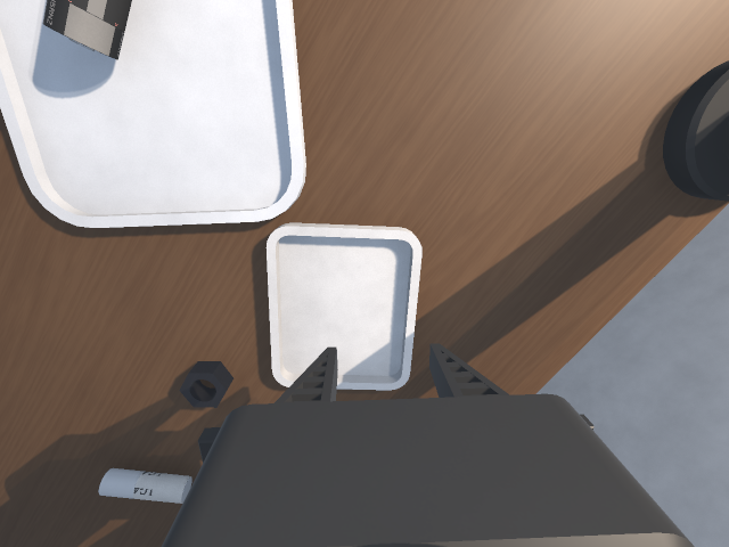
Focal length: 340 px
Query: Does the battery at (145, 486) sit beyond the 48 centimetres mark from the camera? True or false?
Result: false
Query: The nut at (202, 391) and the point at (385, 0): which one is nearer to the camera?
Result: That would be the point at (385, 0).
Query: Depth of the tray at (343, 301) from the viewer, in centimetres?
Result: Depth: 26.2 centimetres.
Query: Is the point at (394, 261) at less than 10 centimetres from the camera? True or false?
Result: false
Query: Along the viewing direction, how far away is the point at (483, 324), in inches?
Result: Looks like 10.8 inches.
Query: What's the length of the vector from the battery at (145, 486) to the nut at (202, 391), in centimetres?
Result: Roughly 10.7 centimetres.
